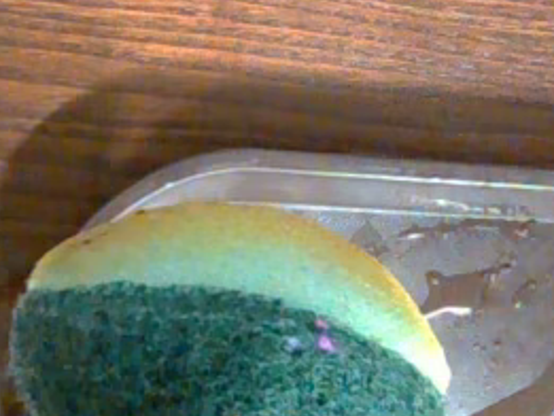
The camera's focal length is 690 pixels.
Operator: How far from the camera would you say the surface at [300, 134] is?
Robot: The camera is 0.17 m from the surface at [300, 134].
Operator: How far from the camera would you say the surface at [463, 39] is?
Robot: The camera is 0.17 m from the surface at [463, 39].
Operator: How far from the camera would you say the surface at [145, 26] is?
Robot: The camera is 0.15 m from the surface at [145, 26].
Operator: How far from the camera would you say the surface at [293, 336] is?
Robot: The camera is 0.08 m from the surface at [293, 336].
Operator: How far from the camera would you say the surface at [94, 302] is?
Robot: The camera is 0.08 m from the surface at [94, 302].
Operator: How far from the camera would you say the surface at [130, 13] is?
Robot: The camera is 0.15 m from the surface at [130, 13].
